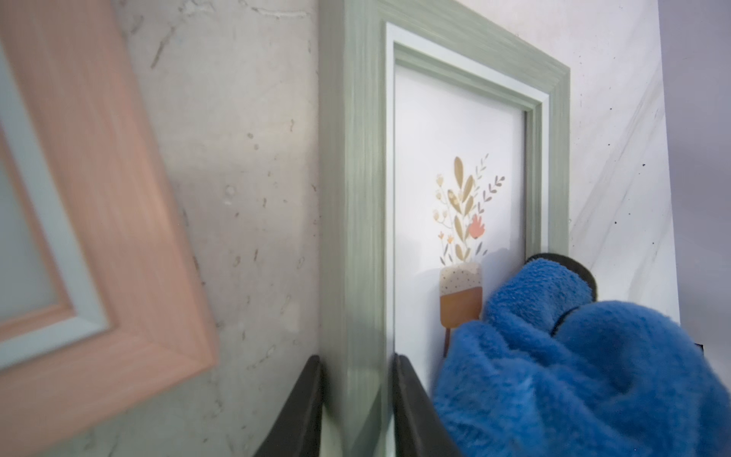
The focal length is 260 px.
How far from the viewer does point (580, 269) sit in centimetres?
14.5

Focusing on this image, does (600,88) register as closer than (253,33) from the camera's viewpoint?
No

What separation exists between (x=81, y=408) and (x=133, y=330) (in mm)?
24

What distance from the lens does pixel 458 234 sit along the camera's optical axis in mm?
128

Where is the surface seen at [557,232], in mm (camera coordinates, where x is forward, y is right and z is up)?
(165, 127, -5)

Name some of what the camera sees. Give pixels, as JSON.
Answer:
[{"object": "blue cloth", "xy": [573, 376]}]

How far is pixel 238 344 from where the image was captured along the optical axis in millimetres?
84

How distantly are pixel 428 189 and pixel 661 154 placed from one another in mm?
322

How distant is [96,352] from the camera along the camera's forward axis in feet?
0.205

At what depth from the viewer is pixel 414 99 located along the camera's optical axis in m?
0.112

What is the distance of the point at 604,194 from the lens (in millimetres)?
205

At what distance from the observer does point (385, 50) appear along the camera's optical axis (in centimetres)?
9.7

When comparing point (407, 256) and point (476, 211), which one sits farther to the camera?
point (476, 211)

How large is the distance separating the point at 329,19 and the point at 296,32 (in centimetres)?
1.3

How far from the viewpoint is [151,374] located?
69mm

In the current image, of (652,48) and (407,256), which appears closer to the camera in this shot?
(407,256)

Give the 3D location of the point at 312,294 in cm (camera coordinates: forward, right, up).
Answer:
(9.4, -1.8, -2.4)

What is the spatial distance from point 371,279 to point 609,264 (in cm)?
23.6
